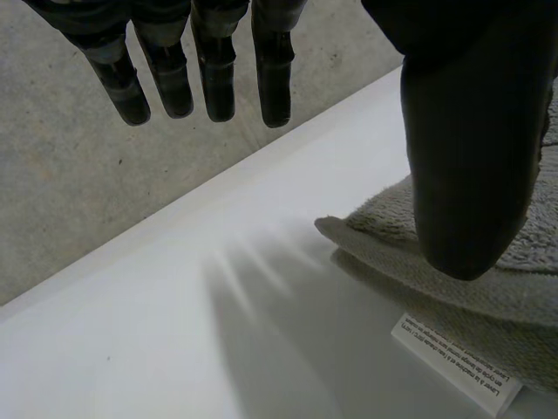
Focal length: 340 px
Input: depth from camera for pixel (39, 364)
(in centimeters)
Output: 27.0 centimeters.
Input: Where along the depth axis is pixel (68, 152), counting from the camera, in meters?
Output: 0.522 meters.
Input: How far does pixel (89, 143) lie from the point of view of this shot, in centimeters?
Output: 52.9 centimeters.
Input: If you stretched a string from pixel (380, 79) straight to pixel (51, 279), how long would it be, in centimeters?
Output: 66.5 centimeters.
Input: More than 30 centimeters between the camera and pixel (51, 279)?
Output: Yes.
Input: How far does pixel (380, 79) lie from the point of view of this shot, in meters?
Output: 0.649 meters.
